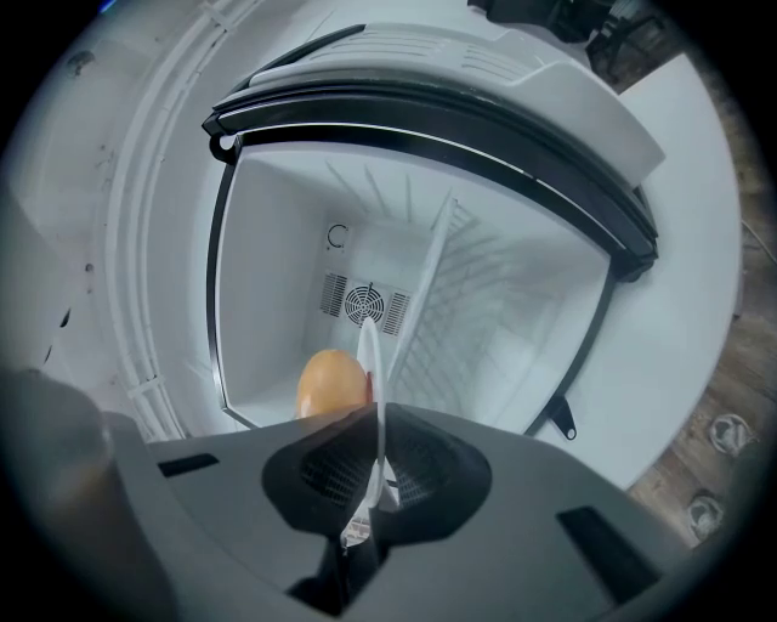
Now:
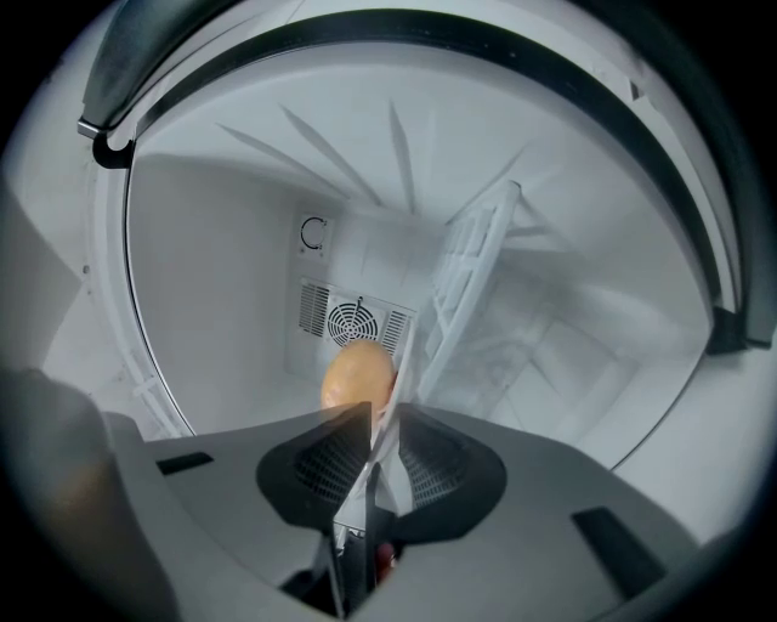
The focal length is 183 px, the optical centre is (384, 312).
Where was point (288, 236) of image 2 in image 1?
[318, 238]
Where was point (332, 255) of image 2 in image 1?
[351, 252]
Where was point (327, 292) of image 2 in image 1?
[345, 279]
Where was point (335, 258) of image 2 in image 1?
[353, 253]
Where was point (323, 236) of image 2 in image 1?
[345, 238]
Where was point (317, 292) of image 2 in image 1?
[337, 280]
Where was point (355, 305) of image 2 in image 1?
[367, 288]
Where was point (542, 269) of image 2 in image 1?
[499, 256]
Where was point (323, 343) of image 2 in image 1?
[339, 321]
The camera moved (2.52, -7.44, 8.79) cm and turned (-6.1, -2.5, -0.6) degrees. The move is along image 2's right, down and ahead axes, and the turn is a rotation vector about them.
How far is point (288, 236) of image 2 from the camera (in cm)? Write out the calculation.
In image 1: (318, 238)
Lens distortion: too large to triangulate
Depth by eye ≈ 23.7 cm
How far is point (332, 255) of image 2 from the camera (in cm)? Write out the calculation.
In image 1: (351, 252)
Lens distortion: small
Corrected for the turn = (351, 252) rotated by (6.1, 2.5, 0.6) degrees = (359, 230)
Shift in x = 359 − 332 = 27 px
Pixels from centre = 359 − 384 = -25 px
Depth = (focal length × move right − pixels from centre × move ahead) ÷ shift = (183 × 2.52 − (-25) × 8.79) ÷ 27 = (461.16 − (-219.75)) ÷ 27 = 680.91 ÷ 27 = 25.2 cm
